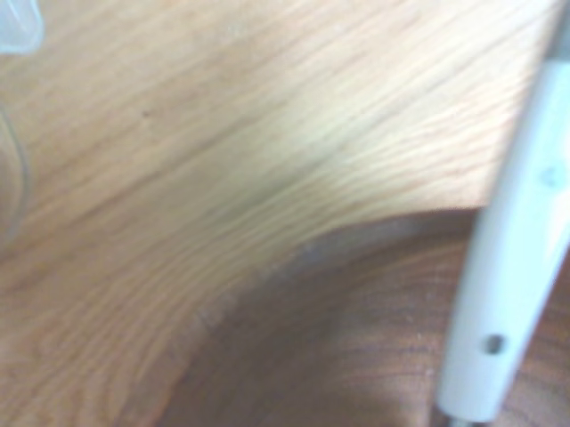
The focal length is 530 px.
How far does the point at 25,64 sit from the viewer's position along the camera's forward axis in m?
0.18

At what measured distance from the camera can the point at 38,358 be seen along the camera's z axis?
0.586 ft

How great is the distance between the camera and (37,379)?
7.03 inches

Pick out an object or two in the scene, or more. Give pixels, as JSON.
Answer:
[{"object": "slim white fork", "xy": [513, 266]}]
